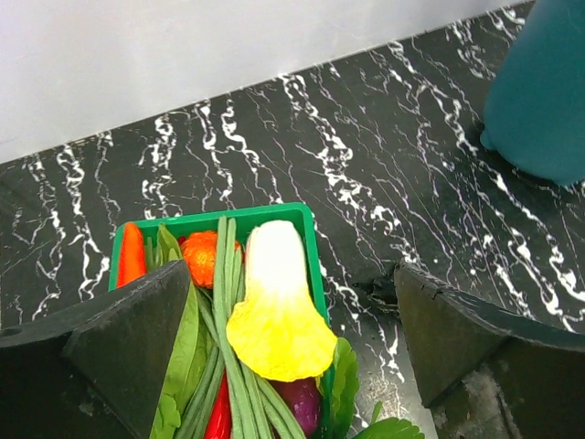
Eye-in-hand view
the yellow-white vegetable at pixel <274, 311> offset from the gripper tips along pointing direction:
8.2 centimeters.
required lateral move for the yellow-white vegetable at pixel <274, 311>:
Left.
